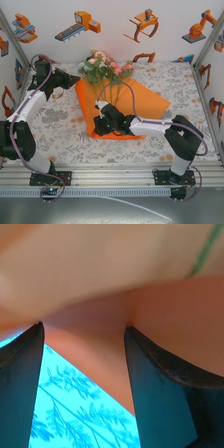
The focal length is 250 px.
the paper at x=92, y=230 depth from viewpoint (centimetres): 16.8
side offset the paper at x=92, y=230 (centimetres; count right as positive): 0.5
